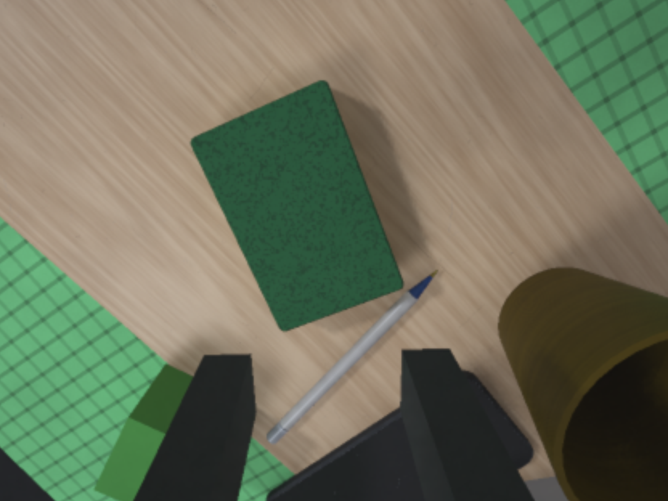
Prompt: Along the viewing direction, how far away is the sponge at x=299, y=206? Roughly is fine.
Response: I'd estimate 21 centimetres.

Prompt: Give me the direct distance from the pen at x=349, y=360 to the sponge at x=299, y=206. Roughly is fine.
Response: That's roughly 10 centimetres.

Prompt: Check whether the phone at x=370, y=488 lies at a greater depth than the cup at x=636, y=415. (yes/no)
Response: Yes

Prompt: Estimate the distance from the camera to the pen at x=349, y=360. Roughly is fine.
Response: Around 25 centimetres.

Prompt: What's farther from the viewpoint: the point at x=31, y=493 or the point at x=339, y=243?
Response: The more distant is the point at x=31, y=493.

Prompt: Are the camera and the point at x=264, y=305 more than 10 centimetres apart? (yes/no)
Response: Yes

Prompt: For the log: distance between the phone at x=370, y=488 and the cup at x=636, y=415? Roughly is fine.
Response: Somewhere around 15 centimetres.

Prompt: Distance from the point at x=443, y=126 to the point at x=264, y=305? Roughly is fine.
Response: The distance is about 13 centimetres.

